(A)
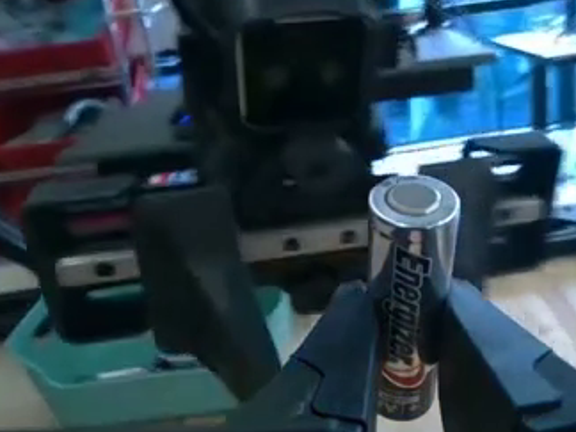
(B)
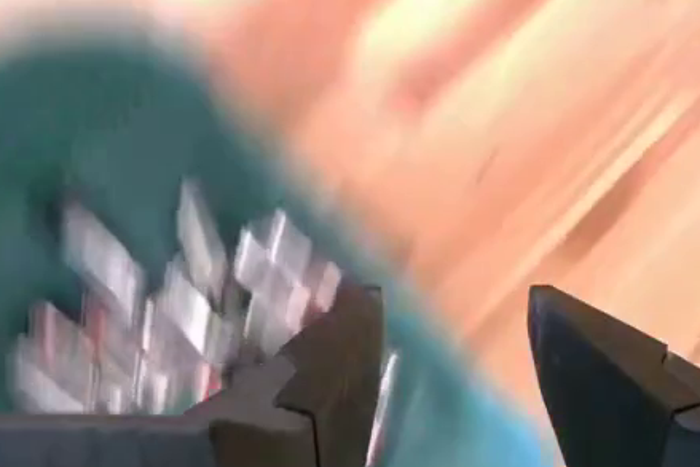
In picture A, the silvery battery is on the right.
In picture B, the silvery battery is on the left.
